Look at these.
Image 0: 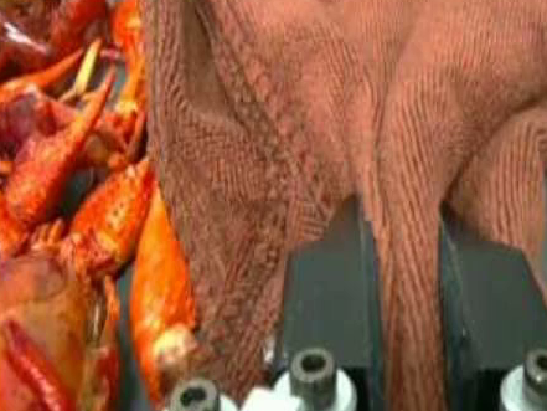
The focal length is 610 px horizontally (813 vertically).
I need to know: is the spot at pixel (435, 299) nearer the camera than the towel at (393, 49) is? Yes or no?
Yes
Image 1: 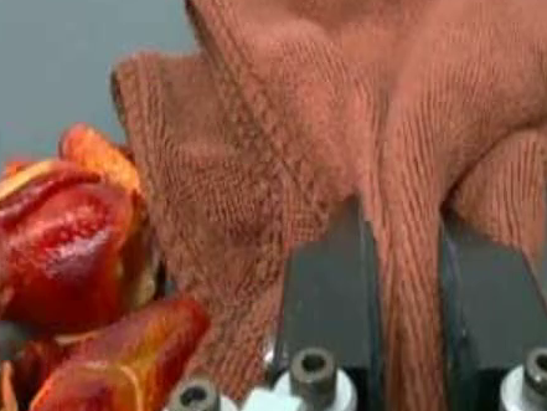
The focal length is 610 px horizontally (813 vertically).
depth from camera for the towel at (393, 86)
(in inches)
5.8 inches
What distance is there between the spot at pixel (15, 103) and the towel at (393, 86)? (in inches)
5.3 inches
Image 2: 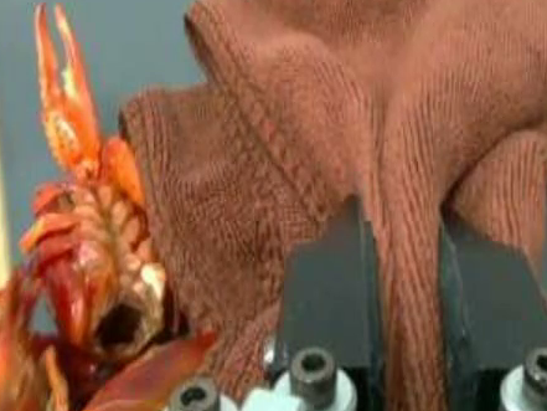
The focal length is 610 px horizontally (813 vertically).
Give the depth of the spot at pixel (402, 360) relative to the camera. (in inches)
4.3 inches
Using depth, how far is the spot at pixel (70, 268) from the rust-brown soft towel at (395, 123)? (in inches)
3.0 inches
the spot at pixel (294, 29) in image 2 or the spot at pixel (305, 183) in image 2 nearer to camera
The spot at pixel (305, 183) in image 2
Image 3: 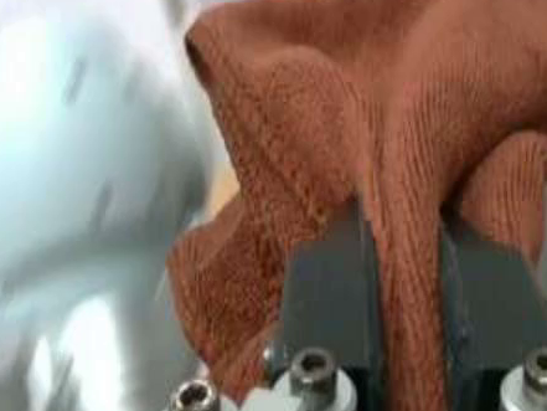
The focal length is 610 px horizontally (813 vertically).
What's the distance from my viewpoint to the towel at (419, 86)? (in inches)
5.3 inches
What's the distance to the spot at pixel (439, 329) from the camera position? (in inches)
4.3 inches
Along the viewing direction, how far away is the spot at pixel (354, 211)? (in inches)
4.7 inches
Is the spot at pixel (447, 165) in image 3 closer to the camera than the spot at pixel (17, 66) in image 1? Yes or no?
Yes
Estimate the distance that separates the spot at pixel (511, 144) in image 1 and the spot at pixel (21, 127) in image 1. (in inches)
6.1 inches
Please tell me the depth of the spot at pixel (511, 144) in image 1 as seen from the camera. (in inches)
5.4 inches
